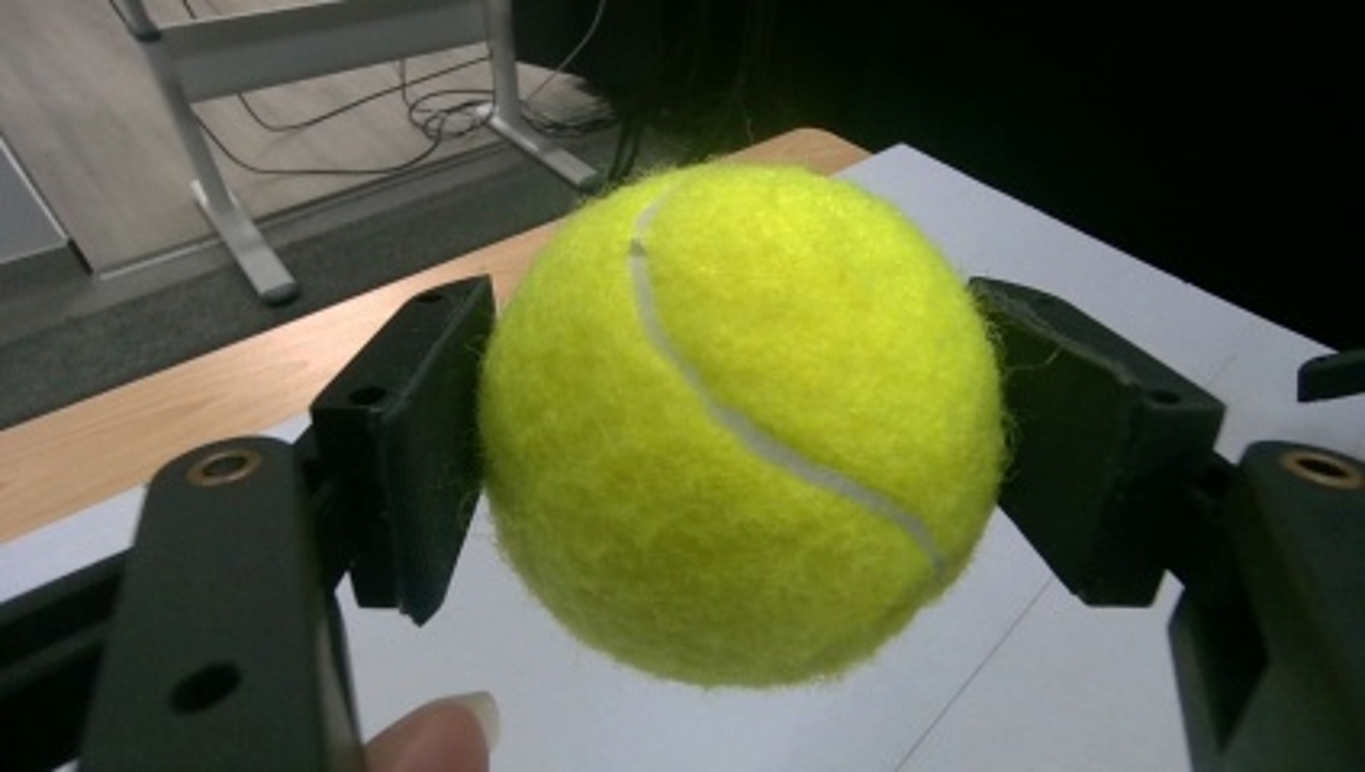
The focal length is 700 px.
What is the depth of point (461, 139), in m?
2.006
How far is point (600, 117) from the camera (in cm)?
216.7
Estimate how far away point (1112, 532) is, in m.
0.081
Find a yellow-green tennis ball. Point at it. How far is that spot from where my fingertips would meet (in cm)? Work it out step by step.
Where the fingertips would meet: at (712, 355), depth ≈ 10.8 cm
Yellow-green tennis ball: at (742, 416), depth ≈ 7.4 cm
Ahead = object depth - fingertip depth = 7.4 - 10.8 = -3.4 cm
Right of the fingertips ≈ 0.2 cm
Down from the fingertips ≈ 0.8 cm
Total distance = √(ahead² + right² + down²) = √((-3.4)² + 0.2² + 0.8²) = 3.5 cm
